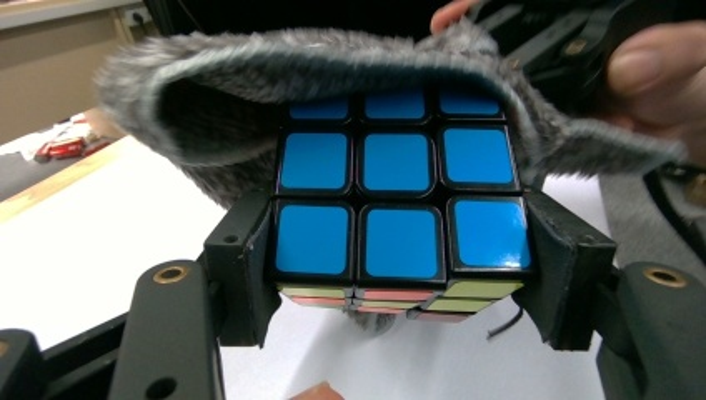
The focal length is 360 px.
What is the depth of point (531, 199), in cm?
8.7
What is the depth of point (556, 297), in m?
0.070
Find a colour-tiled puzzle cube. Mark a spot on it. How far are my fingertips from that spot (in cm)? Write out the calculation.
Where the fingertips would meet: pixel (383, 224), depth ≈ 11.4 cm
Colour-tiled puzzle cube: pixel (400, 237), depth ≈ 8.3 cm
Forward = object depth - fingertip depth = 8.3 - 11.4 = -3.1 cm
Right of the fingertips ≈ 0.1 cm
Down from the fingertips ≈ 0.1 cm
Straight-line distance = sqrt(forward^2 + right^2 + down^2) = sqrt((-3.1)^2 + 0.1^2 + 0.1^2) = 3.1 cm
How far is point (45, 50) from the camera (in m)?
1.483
